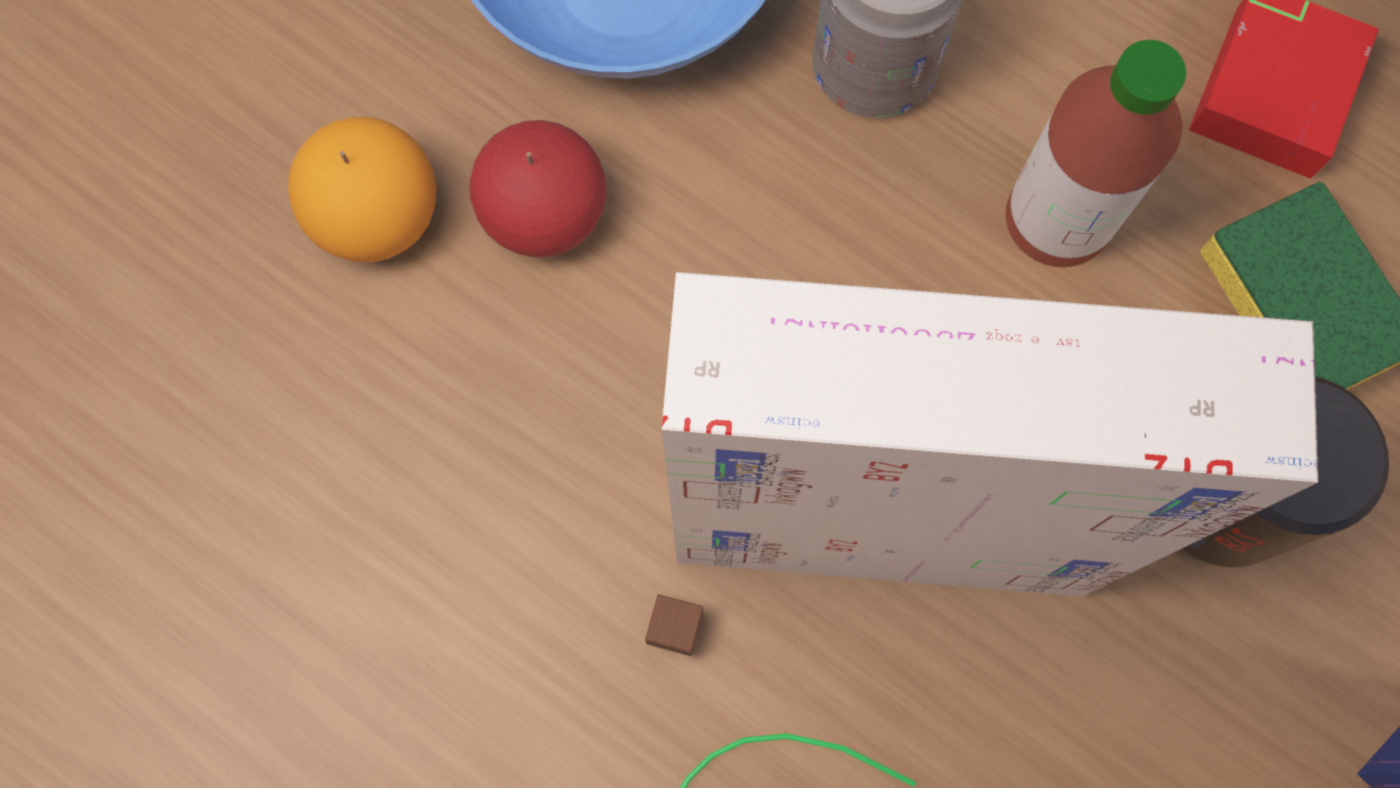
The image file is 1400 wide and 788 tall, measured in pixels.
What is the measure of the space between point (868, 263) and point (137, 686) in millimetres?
440

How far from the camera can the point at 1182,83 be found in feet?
2.040

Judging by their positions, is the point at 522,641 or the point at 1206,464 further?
the point at 522,641

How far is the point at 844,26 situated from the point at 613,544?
0.290 m

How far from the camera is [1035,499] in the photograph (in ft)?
1.676

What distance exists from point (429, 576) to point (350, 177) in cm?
20.7

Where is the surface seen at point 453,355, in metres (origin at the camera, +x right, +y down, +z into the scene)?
(-0.133, -0.021, 0.765)

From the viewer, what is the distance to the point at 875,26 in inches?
27.86

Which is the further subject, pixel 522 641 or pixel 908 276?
pixel 908 276

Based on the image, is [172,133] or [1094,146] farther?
[172,133]

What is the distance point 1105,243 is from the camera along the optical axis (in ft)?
2.493

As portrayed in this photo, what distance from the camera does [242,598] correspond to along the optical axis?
2.398 ft

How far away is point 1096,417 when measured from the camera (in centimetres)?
45.5

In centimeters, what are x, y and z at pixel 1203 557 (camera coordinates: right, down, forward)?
(25.6, 8.3, 72.5)

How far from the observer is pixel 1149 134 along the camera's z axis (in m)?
0.646

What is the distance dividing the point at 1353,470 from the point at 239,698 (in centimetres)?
54.4

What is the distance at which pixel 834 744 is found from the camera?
2.325 ft

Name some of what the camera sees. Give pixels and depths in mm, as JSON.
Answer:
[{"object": "bottle", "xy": [1098, 155], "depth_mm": 659}, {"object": "block", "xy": [674, 625], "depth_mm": 703}]
